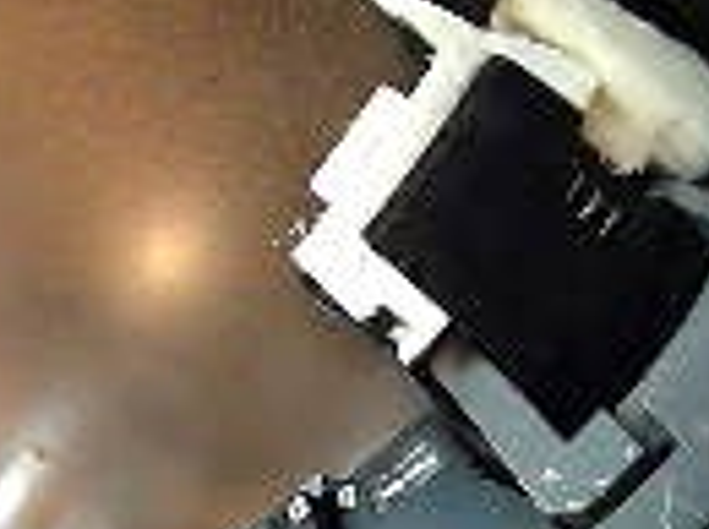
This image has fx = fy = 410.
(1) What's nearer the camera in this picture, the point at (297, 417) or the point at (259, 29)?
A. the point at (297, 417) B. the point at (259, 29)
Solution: B. the point at (259, 29)
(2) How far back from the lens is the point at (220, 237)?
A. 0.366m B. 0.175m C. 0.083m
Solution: C. 0.083m
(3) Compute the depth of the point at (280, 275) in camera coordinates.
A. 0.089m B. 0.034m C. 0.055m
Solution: A. 0.089m
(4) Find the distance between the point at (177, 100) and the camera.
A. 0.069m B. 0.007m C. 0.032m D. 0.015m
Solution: A. 0.069m
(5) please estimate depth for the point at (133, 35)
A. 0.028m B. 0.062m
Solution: B. 0.062m
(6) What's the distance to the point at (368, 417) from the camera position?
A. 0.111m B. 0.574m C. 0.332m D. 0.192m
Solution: A. 0.111m
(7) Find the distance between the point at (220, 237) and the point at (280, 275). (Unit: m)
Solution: 0.015m
